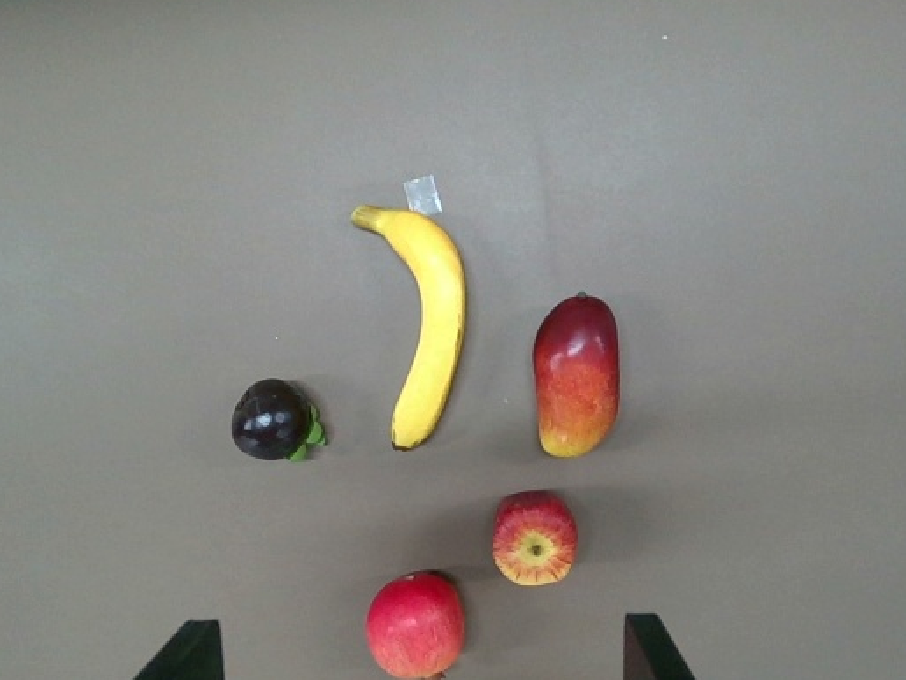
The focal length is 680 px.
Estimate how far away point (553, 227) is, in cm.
52.4
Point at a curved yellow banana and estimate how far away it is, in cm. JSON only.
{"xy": [420, 243], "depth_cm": 50.2}
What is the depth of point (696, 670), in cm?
56.0
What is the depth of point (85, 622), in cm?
59.4
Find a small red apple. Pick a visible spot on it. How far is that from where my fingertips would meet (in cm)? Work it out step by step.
Where the fingertips would meet: pixel (428, 632), depth ≈ 16.4 cm
Small red apple: pixel (538, 533), depth ≈ 49.4 cm
Ahead = object depth - fingertip depth = 49.4 - 16.4 = 33.0 cm
Right of the fingertips ≈ 5.9 cm
Down from the fingertips ≈ 5.3 cm
Total distance = √(ahead² + right² + down²) = √(33.0² + 5.9² + 5.3²) = 33.9 cm
